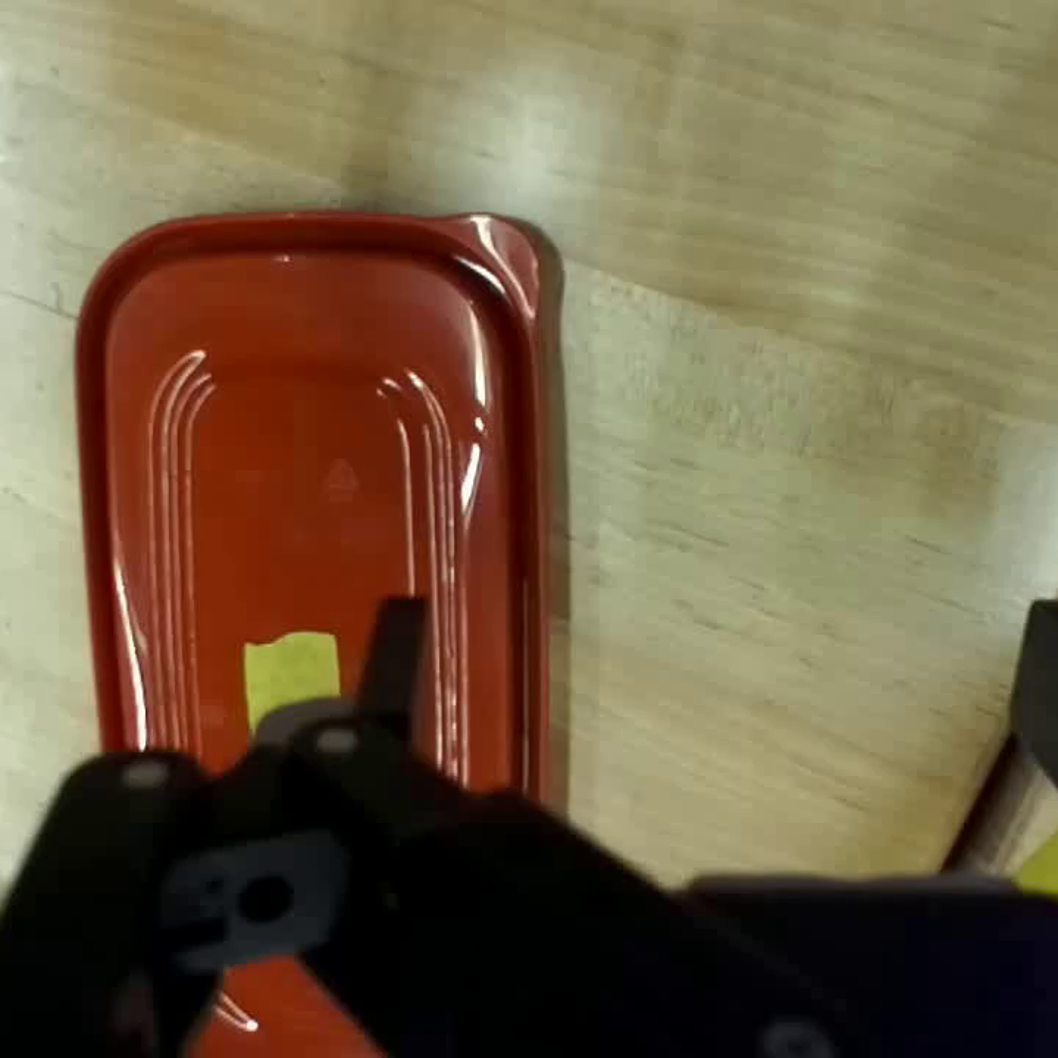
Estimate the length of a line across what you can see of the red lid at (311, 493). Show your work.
Actual span ≈ 11.3 cm
Edge pixels: (309, 215), (314, 692)
Apparent span = √((314 - 309)² + (692 - 215)²) = 477 px
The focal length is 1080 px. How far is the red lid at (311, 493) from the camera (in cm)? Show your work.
Depth = focal length × actual span / apparent span = 1080 × 11.3 / 477 = 25.6 cm
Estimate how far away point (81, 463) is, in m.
0.264
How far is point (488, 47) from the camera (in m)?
0.231
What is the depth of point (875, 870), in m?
0.253
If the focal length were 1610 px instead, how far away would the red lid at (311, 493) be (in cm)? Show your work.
Depth = focal length × actual span / apparent span = 1610 × 11.3 / 477 = 38.1 cm
